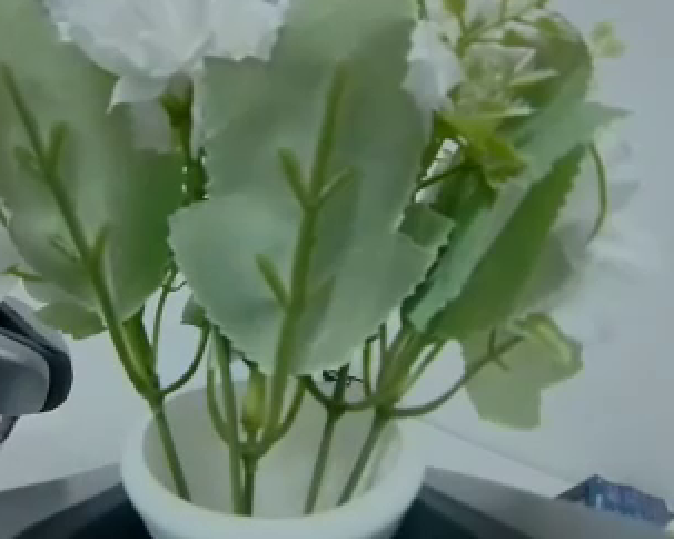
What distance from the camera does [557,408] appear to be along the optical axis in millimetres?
369

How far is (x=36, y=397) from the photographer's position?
0.268ft

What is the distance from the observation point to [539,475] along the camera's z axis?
0.36m

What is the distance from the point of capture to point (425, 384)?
526 millimetres

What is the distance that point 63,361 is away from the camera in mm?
95

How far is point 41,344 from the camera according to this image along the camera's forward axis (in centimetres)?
9.2

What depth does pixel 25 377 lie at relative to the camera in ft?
0.26

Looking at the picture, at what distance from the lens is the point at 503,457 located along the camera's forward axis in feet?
1.33

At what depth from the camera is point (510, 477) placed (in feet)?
1.18
